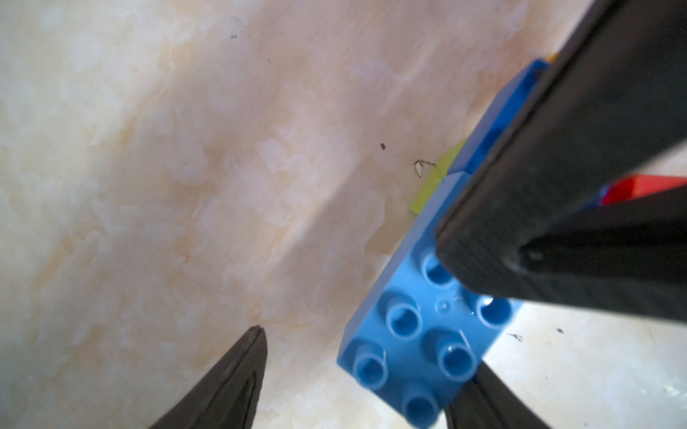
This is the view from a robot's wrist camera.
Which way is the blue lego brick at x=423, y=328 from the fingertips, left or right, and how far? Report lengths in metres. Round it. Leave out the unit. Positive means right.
0.02

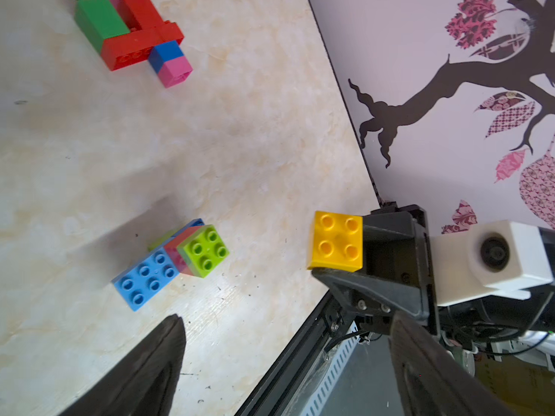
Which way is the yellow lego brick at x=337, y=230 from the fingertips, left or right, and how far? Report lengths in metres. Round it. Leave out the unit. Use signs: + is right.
0.03

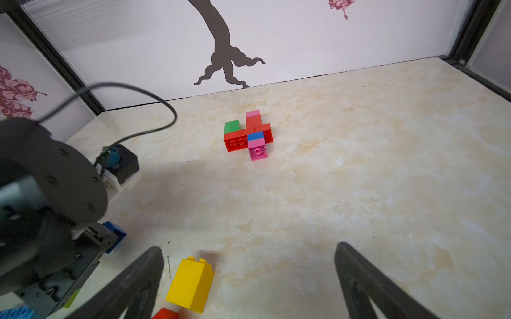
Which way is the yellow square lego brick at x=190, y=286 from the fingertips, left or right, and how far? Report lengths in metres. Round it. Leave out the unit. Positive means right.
-0.06

